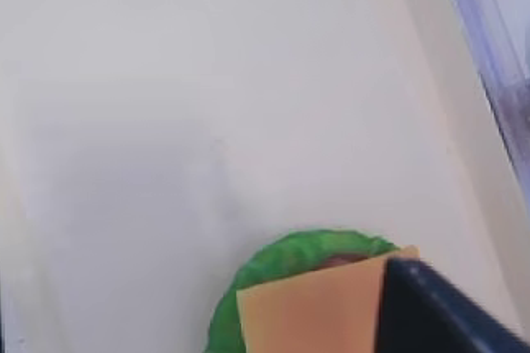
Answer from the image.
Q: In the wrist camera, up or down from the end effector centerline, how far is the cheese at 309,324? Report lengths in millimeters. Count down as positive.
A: 129
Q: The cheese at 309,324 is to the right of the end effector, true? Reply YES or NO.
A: YES
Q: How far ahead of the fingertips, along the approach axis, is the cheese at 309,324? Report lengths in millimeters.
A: 164
